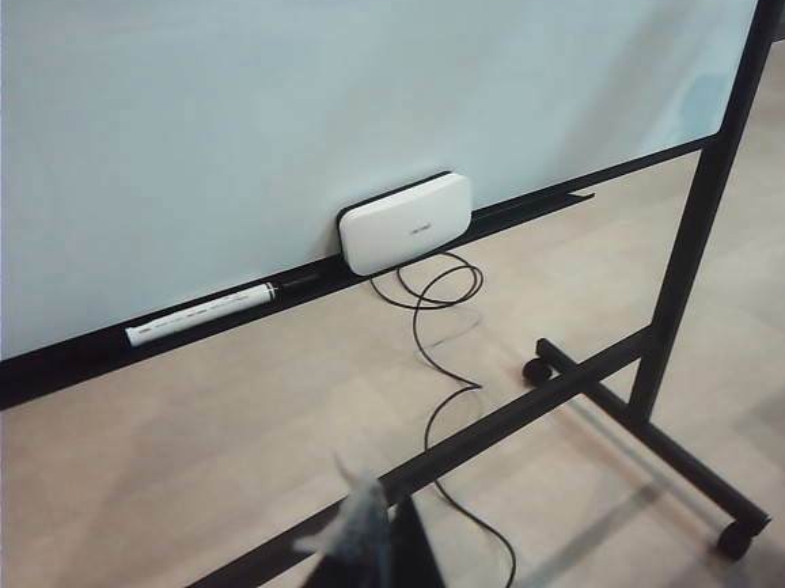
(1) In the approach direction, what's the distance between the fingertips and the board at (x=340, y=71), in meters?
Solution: 0.404 m or so.
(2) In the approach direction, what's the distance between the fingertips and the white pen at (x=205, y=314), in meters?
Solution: 0.327 m or so.
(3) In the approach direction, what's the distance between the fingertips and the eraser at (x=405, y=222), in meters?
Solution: 0.414 m or so.
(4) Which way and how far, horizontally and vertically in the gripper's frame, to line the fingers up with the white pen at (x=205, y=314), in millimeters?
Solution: You'd move 177 mm left and 183 mm down.
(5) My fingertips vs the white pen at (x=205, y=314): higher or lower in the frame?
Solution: In the frame, the fingertips appear lower than the white pen at (x=205, y=314).
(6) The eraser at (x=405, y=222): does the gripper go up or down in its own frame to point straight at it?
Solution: The gripper should go down.
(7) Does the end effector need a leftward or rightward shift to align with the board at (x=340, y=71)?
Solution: Hmm, left.
